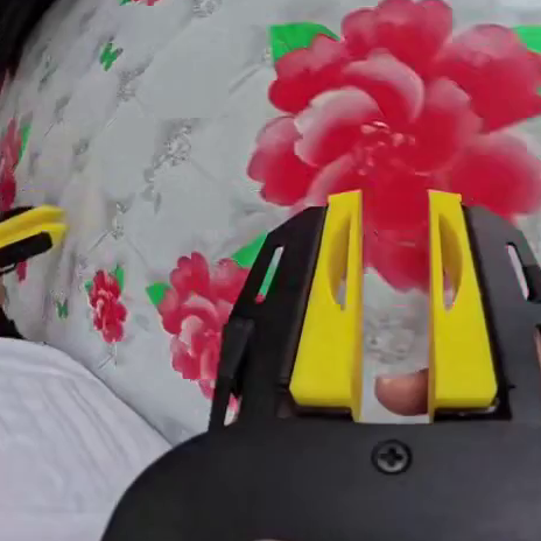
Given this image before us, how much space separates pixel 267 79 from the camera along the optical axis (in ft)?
0.679

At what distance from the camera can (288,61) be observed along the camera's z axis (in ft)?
0.646

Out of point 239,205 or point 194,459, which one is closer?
point 194,459

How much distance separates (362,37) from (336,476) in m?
0.219

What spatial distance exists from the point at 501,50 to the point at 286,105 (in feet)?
0.469

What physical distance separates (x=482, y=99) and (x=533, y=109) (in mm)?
31

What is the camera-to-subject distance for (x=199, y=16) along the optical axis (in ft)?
0.790

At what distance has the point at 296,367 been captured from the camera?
7.2 cm

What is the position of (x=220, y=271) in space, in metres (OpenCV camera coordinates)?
(-0.036, 0.001, 0.243)

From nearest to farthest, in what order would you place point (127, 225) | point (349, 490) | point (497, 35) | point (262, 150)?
1. point (349, 490)
2. point (497, 35)
3. point (262, 150)
4. point (127, 225)

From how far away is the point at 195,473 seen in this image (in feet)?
0.181

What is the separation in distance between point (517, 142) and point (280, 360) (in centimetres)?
16.3

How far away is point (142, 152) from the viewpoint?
28.3 centimetres

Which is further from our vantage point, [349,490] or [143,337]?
[143,337]

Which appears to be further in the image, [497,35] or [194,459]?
[497,35]

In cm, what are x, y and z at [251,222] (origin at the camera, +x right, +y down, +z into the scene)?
(-1.4, -3.2, 22.4)

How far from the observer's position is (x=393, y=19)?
154 millimetres

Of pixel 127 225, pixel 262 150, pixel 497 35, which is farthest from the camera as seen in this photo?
pixel 127 225

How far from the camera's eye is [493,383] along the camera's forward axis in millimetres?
55

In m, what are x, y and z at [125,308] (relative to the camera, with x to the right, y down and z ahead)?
(-0.141, 0.039, 0.315)

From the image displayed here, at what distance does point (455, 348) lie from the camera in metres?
0.063

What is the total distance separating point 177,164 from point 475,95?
0.734ft

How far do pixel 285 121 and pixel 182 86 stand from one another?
0.115 metres
